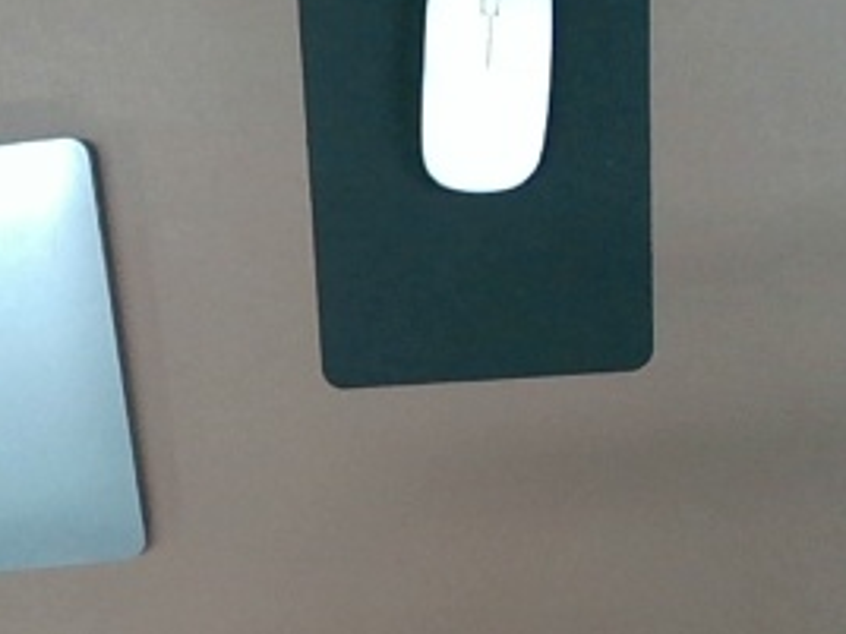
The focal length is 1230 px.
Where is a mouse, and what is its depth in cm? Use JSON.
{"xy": [484, 80], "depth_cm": 55.7}
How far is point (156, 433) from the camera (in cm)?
62.5
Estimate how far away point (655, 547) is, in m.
0.634
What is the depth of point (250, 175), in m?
0.595
